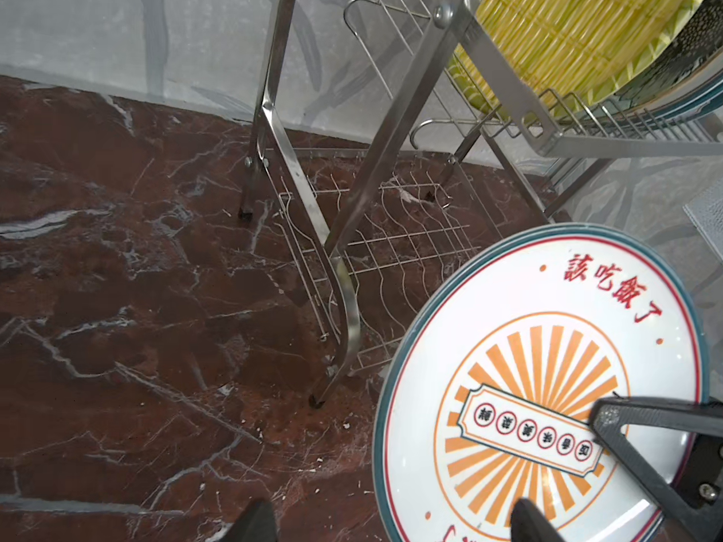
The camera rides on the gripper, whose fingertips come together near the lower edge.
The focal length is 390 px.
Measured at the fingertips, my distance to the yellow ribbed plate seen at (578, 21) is 11 in.
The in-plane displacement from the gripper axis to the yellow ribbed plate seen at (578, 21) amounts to 5 in right and 5 in up.
